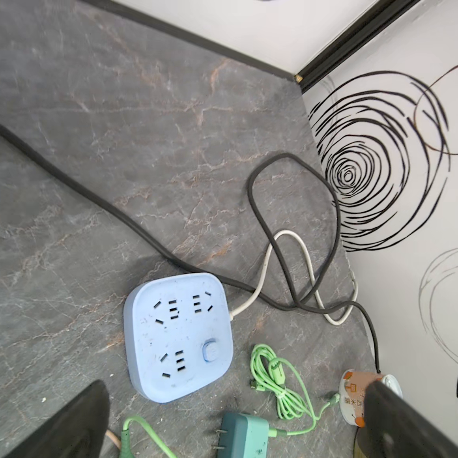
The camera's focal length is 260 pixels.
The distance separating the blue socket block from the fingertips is 155 mm.
